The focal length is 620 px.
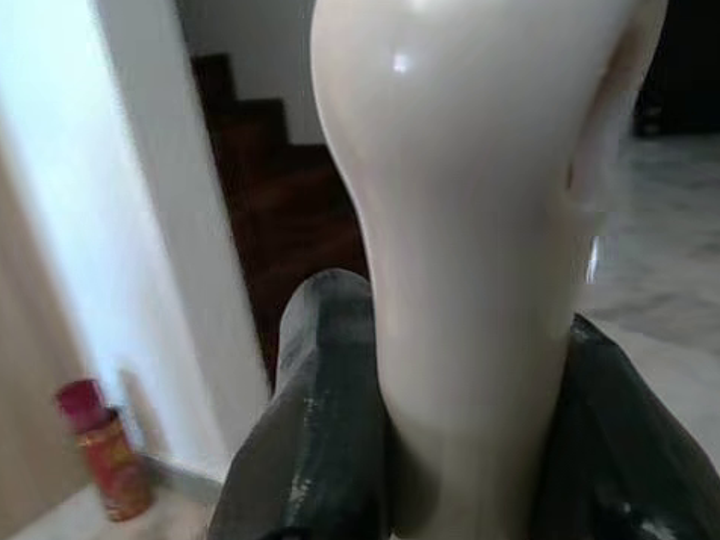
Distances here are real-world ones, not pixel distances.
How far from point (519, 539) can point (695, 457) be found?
26mm

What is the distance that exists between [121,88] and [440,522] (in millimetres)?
1044

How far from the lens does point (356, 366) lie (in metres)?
0.07

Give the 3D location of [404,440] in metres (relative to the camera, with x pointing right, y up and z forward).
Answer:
(0.005, -0.019, 0.067)

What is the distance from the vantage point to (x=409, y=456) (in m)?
0.07

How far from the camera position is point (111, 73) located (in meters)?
0.98

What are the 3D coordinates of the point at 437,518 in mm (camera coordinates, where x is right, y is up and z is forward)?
(9, -30, 72)

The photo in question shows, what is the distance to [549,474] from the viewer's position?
0.226 ft

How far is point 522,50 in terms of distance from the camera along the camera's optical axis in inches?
2.65

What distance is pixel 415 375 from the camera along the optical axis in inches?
2.44

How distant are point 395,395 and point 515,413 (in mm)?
13

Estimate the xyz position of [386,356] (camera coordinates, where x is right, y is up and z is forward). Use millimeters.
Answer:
(3, -9, 64)

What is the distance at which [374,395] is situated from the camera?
6.7 centimetres

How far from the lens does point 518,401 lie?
0.06 metres

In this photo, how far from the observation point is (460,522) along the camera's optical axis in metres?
0.07
